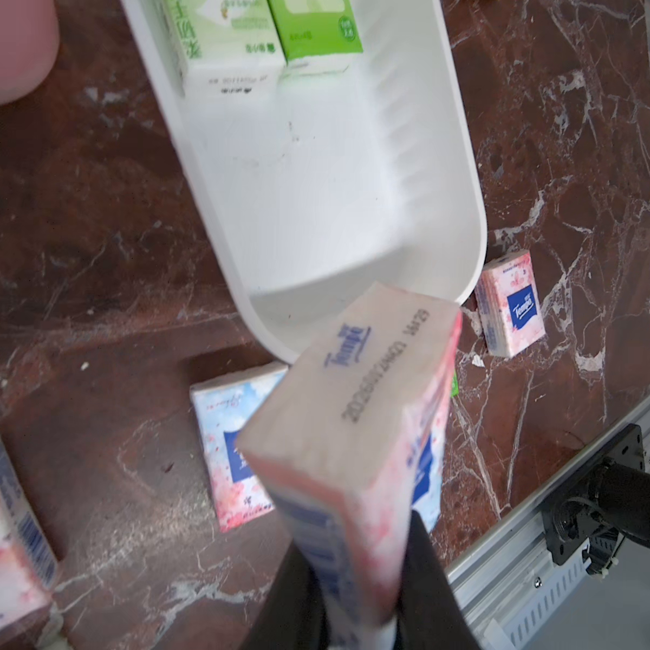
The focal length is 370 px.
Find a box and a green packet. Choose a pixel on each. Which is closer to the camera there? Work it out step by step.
Box: pixel (223, 37), depth ≈ 18.1 cm
Green packet: pixel (317, 28), depth ≈ 20.7 cm
Depths: 18.1 < 20.7
Answer: box
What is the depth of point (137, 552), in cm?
19.7
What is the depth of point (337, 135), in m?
0.247
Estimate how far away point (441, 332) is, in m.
0.076
